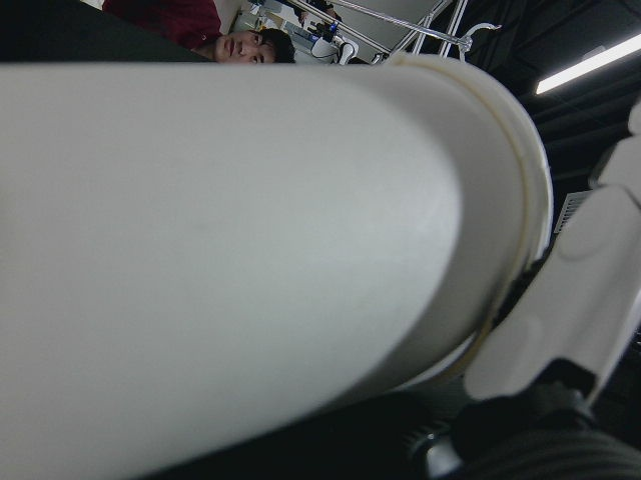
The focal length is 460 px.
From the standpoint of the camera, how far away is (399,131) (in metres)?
0.110

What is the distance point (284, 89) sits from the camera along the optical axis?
0.107 metres

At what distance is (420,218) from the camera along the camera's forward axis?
0.106m

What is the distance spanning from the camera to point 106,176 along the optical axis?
8.1 cm

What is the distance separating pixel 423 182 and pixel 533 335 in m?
0.041

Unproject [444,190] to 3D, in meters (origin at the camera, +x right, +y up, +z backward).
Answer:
(0.029, 0.013, -0.110)

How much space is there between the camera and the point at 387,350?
11.2 centimetres

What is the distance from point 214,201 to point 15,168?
33 millimetres

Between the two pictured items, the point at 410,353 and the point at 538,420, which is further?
the point at 410,353

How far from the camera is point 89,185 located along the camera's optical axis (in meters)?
0.079

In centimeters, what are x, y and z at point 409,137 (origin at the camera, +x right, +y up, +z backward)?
(2.1, 2.5, -11.0)

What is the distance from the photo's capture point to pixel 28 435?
8.0cm

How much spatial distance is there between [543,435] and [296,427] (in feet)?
0.180

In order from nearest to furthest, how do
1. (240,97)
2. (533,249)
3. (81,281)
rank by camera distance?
(81,281) → (240,97) → (533,249)

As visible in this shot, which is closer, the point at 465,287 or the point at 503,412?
the point at 503,412

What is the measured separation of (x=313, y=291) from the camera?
0.309 feet

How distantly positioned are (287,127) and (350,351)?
52 millimetres

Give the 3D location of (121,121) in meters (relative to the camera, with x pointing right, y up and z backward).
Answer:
(-0.038, 0.023, -0.087)

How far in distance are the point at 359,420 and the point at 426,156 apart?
0.219ft

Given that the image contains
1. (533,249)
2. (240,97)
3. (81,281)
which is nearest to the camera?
(81,281)

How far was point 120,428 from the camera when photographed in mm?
86

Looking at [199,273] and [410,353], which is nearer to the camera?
[199,273]

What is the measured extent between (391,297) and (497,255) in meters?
0.038
